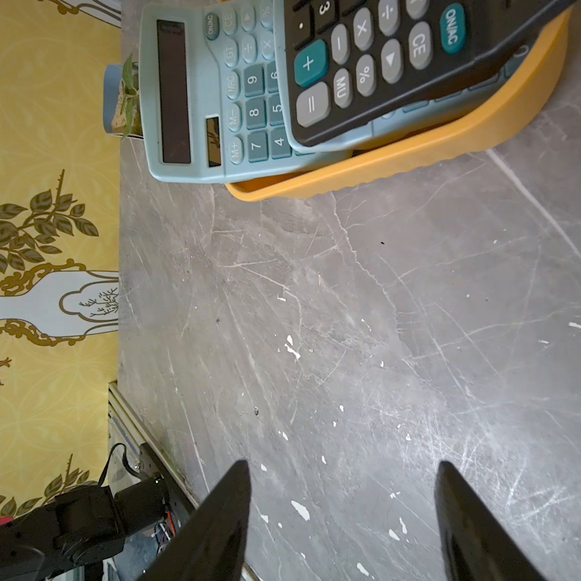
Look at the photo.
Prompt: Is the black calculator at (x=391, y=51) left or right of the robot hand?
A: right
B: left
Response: A

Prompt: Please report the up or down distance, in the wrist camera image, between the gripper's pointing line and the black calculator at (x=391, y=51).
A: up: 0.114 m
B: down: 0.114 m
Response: A

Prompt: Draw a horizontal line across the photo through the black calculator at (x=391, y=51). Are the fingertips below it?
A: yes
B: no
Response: A

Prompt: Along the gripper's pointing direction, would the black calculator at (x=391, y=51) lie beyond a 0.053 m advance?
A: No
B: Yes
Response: B

